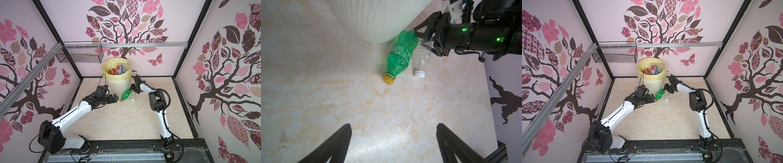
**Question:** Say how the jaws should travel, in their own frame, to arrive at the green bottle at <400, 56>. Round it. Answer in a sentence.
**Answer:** I'd say 0.02 metres right, 0.03 metres up and 0.17 metres forward.

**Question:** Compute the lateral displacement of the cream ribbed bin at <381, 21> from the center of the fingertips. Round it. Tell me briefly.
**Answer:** Probably 0.02 metres left.

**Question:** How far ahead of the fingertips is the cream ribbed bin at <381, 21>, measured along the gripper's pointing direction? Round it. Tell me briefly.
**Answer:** 0.14 metres forward.

